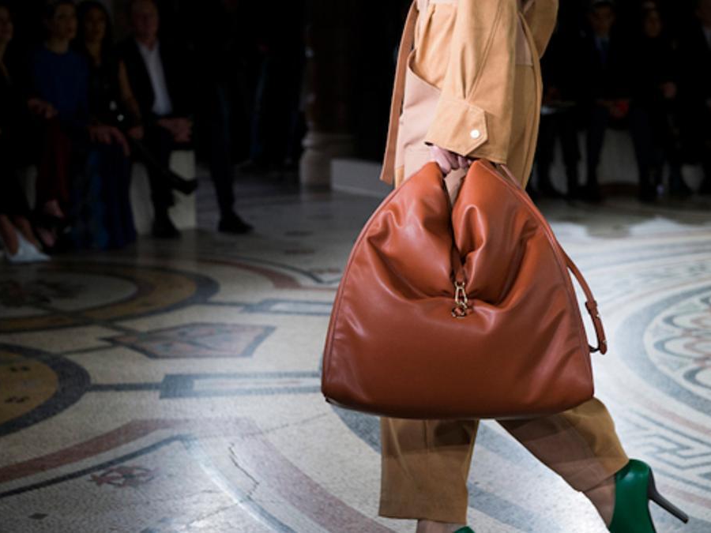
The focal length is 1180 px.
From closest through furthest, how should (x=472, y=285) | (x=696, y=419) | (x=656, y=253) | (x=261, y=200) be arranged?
1. (x=472, y=285)
2. (x=696, y=419)
3. (x=656, y=253)
4. (x=261, y=200)

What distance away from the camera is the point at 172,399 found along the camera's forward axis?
3.39 metres

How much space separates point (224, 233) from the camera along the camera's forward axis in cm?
727

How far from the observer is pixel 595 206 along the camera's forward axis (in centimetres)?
835

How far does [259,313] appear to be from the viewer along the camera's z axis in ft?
15.4

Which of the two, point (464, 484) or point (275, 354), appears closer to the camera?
point (464, 484)

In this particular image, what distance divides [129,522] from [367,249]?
3.16 ft

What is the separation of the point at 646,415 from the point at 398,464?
4.47 ft

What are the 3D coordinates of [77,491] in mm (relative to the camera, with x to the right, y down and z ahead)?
(-621, 502, 2629)

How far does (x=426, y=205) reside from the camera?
71.5 inches

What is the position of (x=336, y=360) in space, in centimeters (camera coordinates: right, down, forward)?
(-3, 15, 184)

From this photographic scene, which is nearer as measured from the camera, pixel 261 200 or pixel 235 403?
pixel 235 403

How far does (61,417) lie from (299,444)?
72cm

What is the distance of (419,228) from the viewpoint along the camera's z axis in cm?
180

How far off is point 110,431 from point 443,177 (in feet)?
4.94

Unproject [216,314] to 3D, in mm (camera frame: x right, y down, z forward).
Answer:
(-551, 190, 4666)

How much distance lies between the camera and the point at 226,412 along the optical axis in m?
3.26

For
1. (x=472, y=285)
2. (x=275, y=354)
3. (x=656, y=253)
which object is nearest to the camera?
(x=472, y=285)

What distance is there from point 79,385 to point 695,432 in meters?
1.78

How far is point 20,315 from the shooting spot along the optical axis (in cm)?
467

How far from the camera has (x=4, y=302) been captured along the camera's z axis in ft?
16.3

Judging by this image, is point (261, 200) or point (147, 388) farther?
point (261, 200)

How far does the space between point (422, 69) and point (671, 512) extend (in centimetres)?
91
